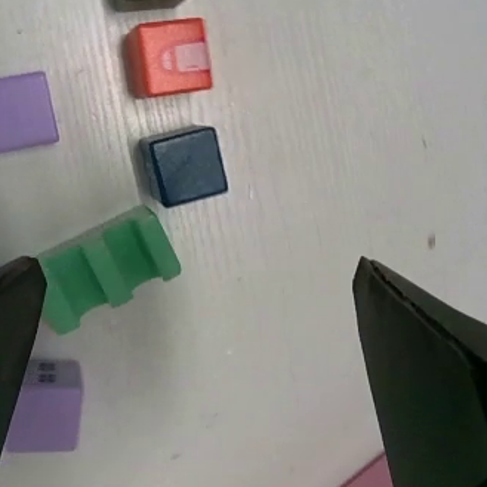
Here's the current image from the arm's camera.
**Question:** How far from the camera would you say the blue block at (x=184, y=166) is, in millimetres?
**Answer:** 248 millimetres.

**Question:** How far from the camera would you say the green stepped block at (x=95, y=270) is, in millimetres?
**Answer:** 244 millimetres.

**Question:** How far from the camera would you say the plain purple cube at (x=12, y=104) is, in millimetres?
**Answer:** 238 millimetres.

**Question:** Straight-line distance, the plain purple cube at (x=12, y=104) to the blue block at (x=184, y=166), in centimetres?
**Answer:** 7.5 centimetres.

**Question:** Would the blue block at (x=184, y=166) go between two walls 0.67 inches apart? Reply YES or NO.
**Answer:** NO.

